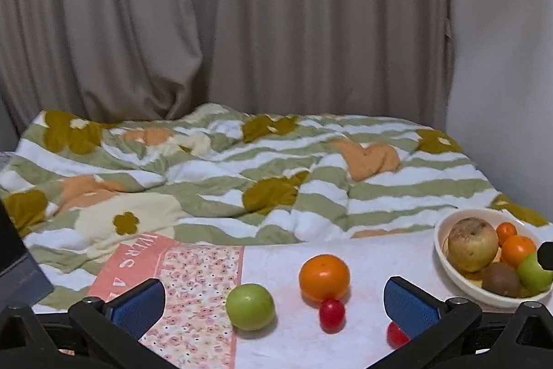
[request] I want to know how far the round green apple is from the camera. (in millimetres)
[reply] 338 millimetres
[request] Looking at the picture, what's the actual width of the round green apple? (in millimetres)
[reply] 50 millimetres
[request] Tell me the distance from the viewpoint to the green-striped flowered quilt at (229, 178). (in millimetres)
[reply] 959 millimetres
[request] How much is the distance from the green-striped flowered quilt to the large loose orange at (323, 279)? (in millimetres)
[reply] 637 millimetres
